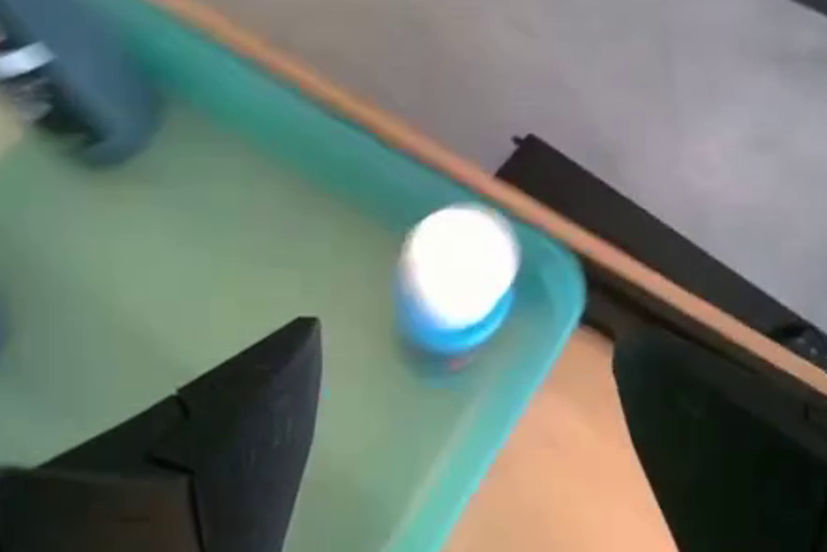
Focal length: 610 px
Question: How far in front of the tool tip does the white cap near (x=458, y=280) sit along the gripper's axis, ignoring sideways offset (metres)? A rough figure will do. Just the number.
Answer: 0.05

